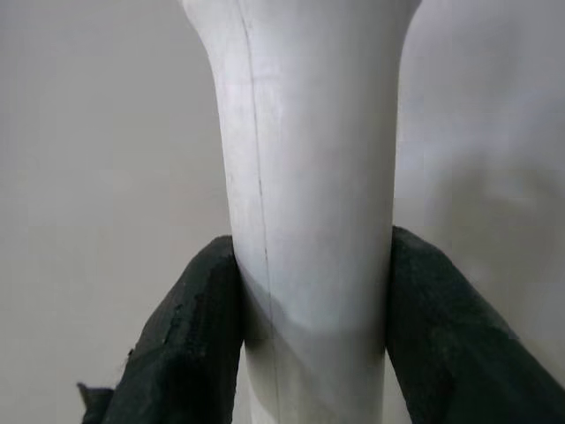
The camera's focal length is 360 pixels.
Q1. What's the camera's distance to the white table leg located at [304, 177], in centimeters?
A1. 7.1 centimeters

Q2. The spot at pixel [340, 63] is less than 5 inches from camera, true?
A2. yes

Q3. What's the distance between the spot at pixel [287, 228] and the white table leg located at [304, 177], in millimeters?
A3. 11 millimeters

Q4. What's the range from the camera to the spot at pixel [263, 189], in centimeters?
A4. 7.7 centimeters

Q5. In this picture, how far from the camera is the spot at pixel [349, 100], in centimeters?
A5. 7.0 centimeters

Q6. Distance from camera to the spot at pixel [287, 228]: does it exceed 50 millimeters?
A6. yes

